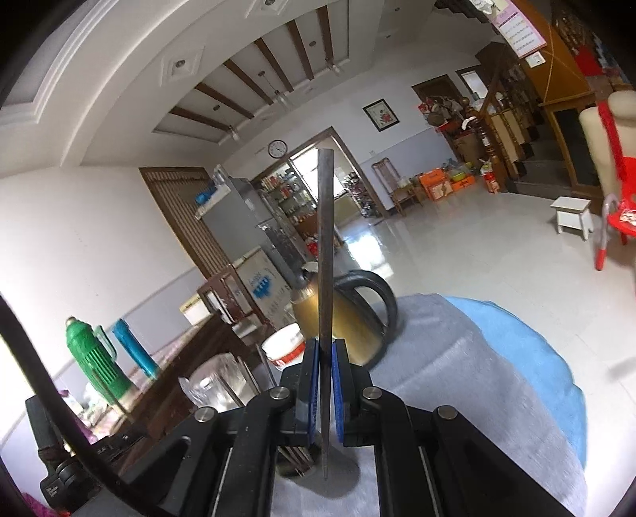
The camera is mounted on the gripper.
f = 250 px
[request] How far is the spot at pixel (x=141, y=180) from me, looking through this camera?
[reply] Around 2.05 metres
[request] distance camera the spot at pixel (x=310, y=409)
[reply] Around 0.08 metres
[request] What's the additional depth of the spot at pixel (x=474, y=192) compared with the dark utensil holder located at (x=296, y=463)?
[reply] Around 2.57 metres
